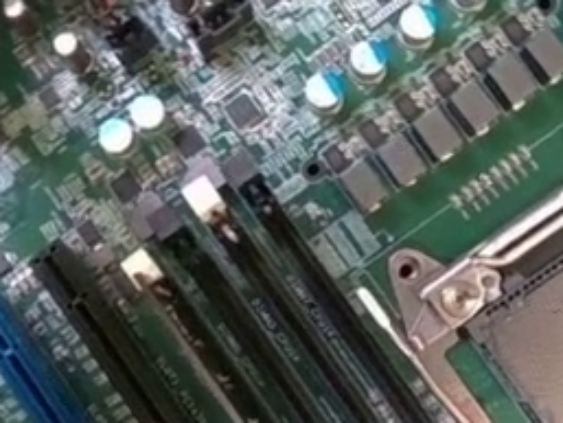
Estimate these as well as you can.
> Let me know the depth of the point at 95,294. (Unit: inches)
7.9 inches.
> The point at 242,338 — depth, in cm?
20.0 centimeters.
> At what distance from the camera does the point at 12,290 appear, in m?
0.209 meters.
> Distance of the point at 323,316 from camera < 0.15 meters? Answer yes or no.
No.
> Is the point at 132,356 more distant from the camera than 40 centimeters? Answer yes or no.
No.
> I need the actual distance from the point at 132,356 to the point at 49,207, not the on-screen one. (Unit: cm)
4.3 centimeters.
